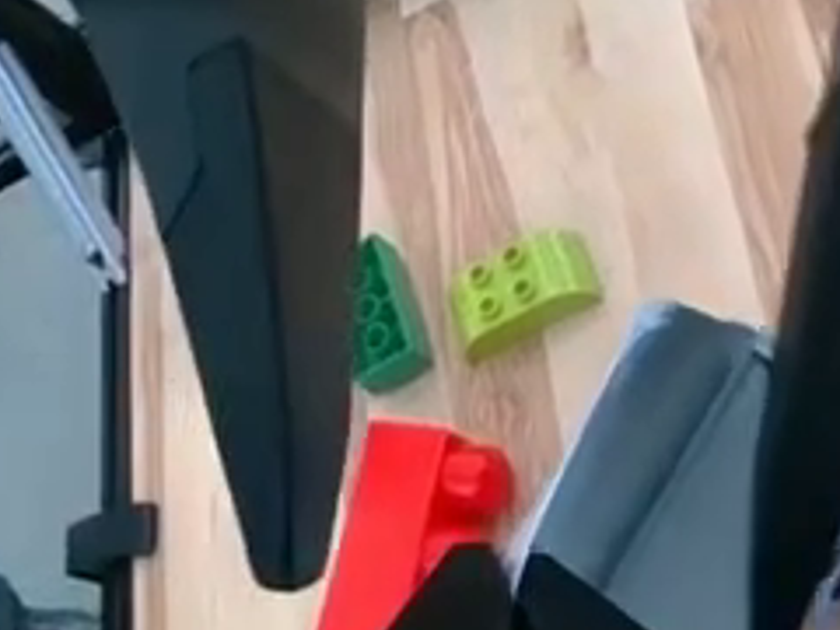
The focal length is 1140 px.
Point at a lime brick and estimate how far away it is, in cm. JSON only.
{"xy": [516, 292], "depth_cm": 45.6}
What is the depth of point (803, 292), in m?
0.094
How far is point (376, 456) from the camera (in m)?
0.457
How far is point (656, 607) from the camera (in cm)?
11.4
